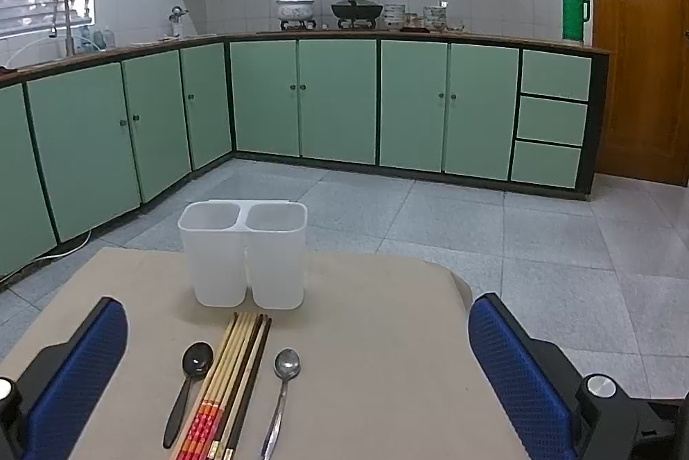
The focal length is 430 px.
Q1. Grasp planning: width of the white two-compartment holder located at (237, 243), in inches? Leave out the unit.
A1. 5.6

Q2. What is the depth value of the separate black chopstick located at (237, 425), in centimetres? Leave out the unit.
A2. 35.1

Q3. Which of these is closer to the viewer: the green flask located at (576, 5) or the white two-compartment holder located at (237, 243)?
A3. white two-compartment holder

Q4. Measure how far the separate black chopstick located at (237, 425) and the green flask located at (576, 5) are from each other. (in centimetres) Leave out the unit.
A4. 233.4

